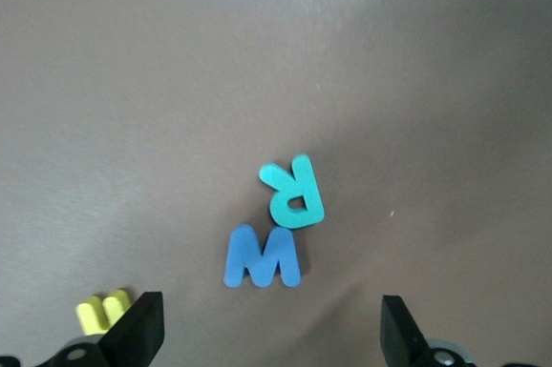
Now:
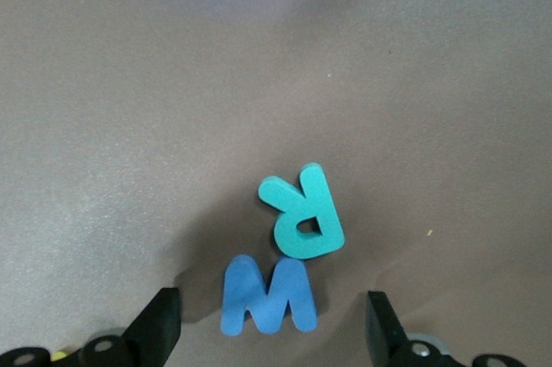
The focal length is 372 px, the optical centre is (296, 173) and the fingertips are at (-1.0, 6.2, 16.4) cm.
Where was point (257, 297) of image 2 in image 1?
[254, 258]
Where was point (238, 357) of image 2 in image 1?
[236, 307]
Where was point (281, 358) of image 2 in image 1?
[270, 309]
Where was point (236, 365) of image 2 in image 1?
[234, 313]
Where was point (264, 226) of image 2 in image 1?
[262, 201]
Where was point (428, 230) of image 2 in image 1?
[391, 211]
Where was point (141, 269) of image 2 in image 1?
[163, 231]
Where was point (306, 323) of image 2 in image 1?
[291, 280]
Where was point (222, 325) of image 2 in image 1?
[225, 279]
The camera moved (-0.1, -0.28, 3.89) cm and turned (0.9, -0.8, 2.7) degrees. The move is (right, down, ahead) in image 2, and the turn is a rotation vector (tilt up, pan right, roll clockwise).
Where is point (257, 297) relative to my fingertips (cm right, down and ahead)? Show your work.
In image 1: (254, 258)
Lens distortion: small
Corrected for the turn = (254, 258) rotated by (-0.9, 0.8, -2.7) degrees = (263, 266)
Parallax in y = 266 - 297 = -31 px
Pixels from centre = 266 - 173 = 93 px
Depth = (focal length · move down - pixels from centre · move ahead) / parallax = (372 · (-0.28) - 93 · 3.89) / (-31) = (-104.16 - 361.77) / (-31) = -465.93 / (-31) = 15.0 cm
Right of the camera = (x - centre x) · depth / focal length = (257 - 296) · 15.0 / 372 = -1.6 cm
Down from the camera = (y - centre y) · depth / focal length = (297 - 173) · 15.0 / 372 = 5.0 cm
Offset = (right, down, depth) - fingertips = (-1.6, 5.0, 15.0) - (-1.0, 6.2, 16.4) = (-0.6, -1.2, -1.4) cm
If I closed now, would that point be between the fingertips? maybe
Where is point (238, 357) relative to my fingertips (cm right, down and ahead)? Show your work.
In image 1: (236, 307)
Lens distortion: small
Corrected for the turn = (236, 307) rotated by (-0.9, 0.8, -2.7) degrees = (248, 316)
Parallax in y = 316 - 357 = -41 px
Pixels from centre = 316 - 173 = 143 px
Depth = (focal length · move down - pixels from centre · move ahead) / parallax = (372 · (-0.28) - 143 · 3.89) / (-41) = (-104.16 - 556.27) / (-41) = -660.43 / (-41) = 16.1 cm
Right of the camera = (x - centre x) · depth / focal length = (238 - 296) · 16.1 / 372 = -2.5 cm
Down from the camera = (y - centre y) · depth / focal length = (357 - 173) · 16.1 / 372 = 8.0 cm
Offset = (right, down, depth) - fingertips = (-2.5, 8.0, 16.1) - (-1.0, 6.2, 16.4) = (-1.5, 1.8, -0.3) cm
If I closed now, would that point be between the fingertips? maybe
